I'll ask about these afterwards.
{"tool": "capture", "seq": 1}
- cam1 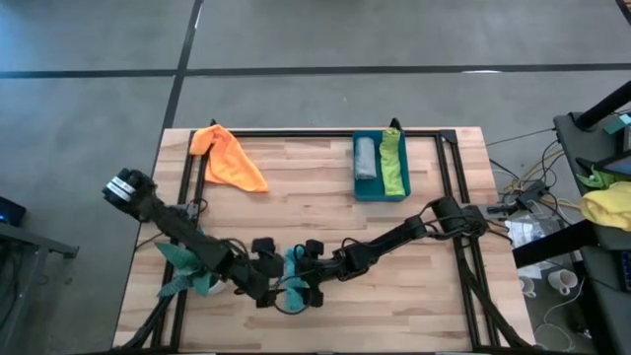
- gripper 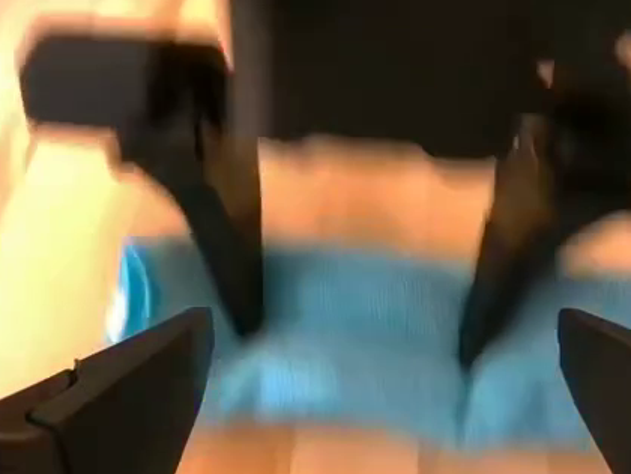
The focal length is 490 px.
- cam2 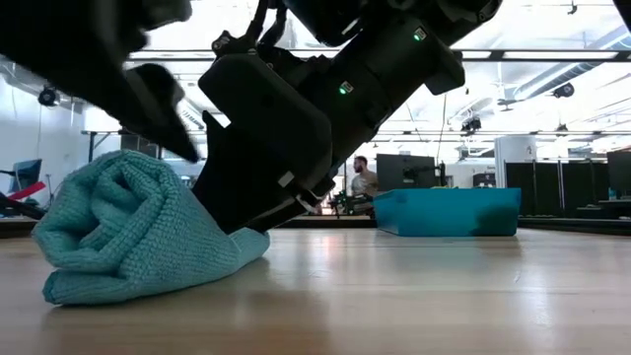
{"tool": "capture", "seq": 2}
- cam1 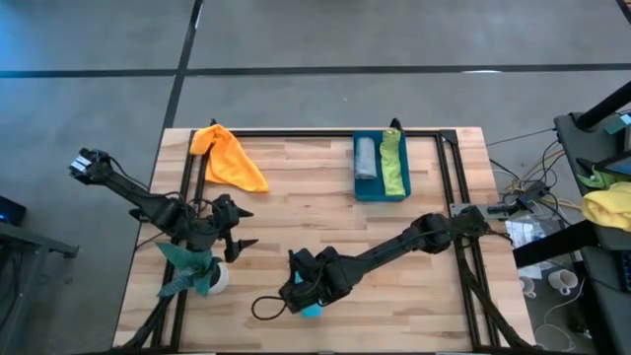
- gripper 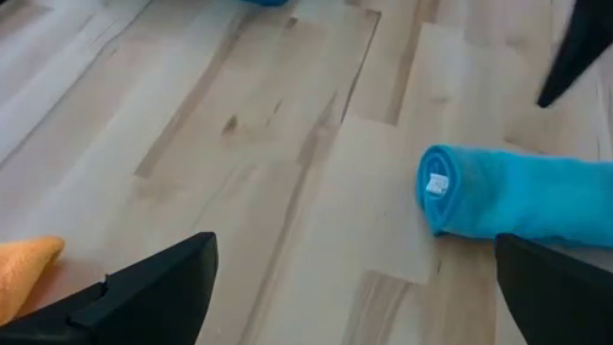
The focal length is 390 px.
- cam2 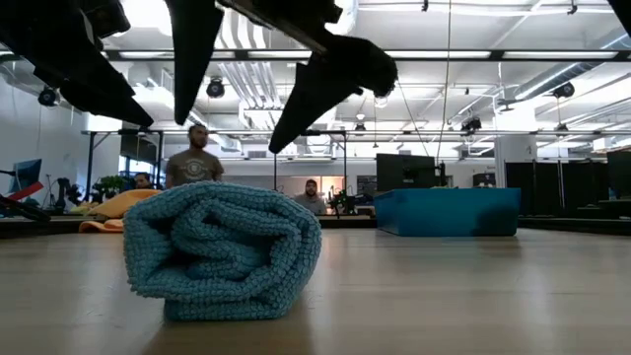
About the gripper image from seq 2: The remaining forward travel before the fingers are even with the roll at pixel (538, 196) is 0.133m.
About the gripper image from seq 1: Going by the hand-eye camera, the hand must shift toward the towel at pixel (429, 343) down.
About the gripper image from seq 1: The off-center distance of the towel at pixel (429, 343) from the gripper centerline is 0.022m to the right.
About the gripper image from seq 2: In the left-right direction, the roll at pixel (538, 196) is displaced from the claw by 0.127m to the right.
